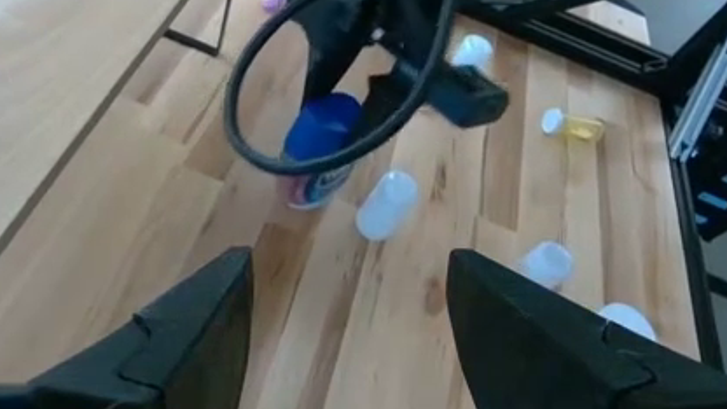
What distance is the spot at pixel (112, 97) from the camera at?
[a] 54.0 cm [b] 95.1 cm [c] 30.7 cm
c
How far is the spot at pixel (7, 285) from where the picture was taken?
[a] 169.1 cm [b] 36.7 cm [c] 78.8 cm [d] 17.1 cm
b
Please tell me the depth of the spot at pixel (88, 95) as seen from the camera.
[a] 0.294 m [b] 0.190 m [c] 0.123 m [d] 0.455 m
a
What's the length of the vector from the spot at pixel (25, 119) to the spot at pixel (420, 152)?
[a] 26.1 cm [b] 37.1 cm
b
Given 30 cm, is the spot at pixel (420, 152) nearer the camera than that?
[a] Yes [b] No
b
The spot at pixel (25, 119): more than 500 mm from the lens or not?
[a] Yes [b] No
b
